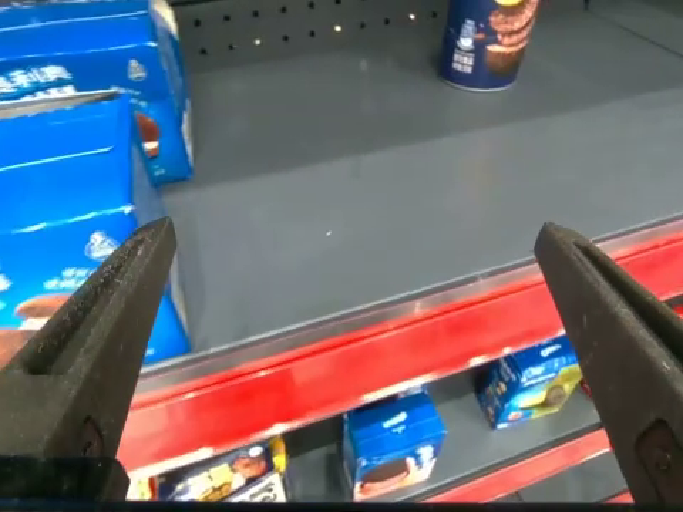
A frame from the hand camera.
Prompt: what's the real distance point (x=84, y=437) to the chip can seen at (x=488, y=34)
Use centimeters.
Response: ~35.2 cm.

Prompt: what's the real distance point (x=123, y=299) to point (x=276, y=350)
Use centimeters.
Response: ~12.5 cm.

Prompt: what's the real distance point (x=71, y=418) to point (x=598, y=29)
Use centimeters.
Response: ~49.8 cm.

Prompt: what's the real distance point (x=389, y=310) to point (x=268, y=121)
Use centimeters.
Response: ~18.0 cm.

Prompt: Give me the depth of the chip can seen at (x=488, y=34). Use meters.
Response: ~0.335 m.

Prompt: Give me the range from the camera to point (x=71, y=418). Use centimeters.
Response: ~6.9 cm.

